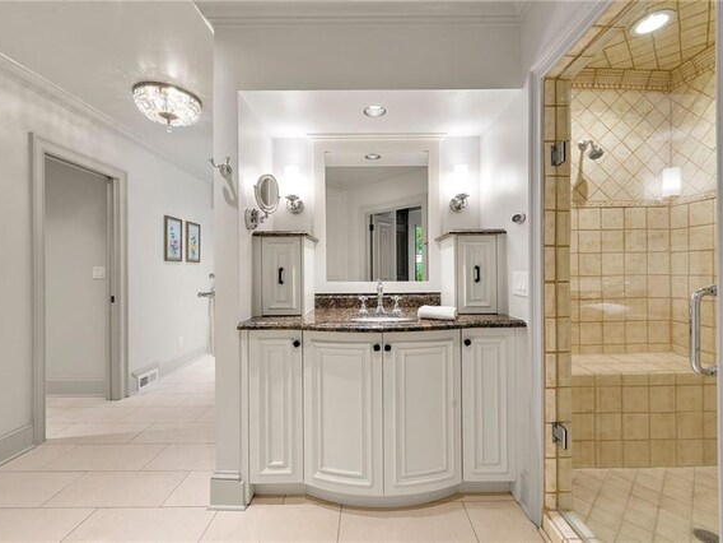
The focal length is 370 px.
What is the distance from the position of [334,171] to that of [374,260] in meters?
0.68

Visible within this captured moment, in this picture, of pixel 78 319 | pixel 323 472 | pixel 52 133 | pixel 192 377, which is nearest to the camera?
pixel 323 472

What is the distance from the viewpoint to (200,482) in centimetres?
206

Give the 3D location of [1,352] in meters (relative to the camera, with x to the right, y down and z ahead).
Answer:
(-2.22, 0.50, 2.33)

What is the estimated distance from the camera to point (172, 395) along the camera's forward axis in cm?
352

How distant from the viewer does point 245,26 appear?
1879 mm

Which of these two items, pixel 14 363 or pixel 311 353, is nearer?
pixel 311 353

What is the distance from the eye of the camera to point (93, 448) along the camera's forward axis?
250 centimetres

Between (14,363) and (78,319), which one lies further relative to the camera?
(78,319)

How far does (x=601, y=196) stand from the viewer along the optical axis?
101 inches

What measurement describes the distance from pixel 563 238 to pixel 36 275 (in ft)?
10.6

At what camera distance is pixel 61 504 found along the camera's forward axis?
1895 mm

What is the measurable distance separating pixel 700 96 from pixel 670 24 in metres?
0.68

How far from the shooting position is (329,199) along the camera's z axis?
2.58 meters

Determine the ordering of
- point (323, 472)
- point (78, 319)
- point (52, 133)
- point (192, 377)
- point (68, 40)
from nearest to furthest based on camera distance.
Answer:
point (323, 472) → point (68, 40) → point (52, 133) → point (78, 319) → point (192, 377)

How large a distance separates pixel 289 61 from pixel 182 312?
356cm

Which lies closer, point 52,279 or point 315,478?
point 315,478

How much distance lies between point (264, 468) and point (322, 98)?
6.28 feet

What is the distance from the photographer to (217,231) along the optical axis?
74.5 inches

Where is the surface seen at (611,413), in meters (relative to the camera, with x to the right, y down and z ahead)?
(1.46, 0.83, 2.14)

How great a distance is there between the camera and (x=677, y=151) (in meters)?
2.42

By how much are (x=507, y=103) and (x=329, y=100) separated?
97 centimetres

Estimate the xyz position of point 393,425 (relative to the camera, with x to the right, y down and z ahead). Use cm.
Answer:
(16, 73, 176)
